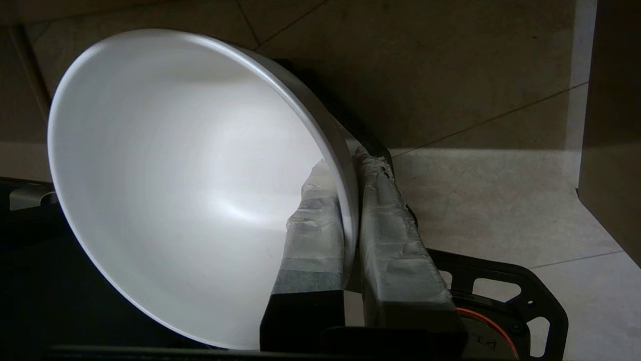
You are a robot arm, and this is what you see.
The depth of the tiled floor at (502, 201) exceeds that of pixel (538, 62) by 10.6 cm.
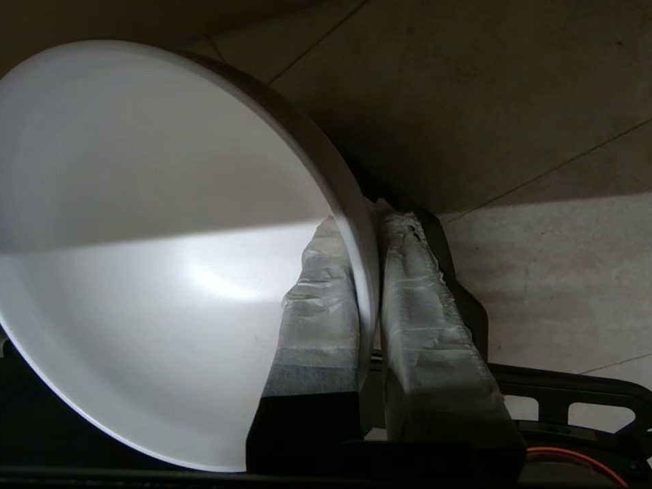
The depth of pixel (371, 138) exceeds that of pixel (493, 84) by 10.2 cm.
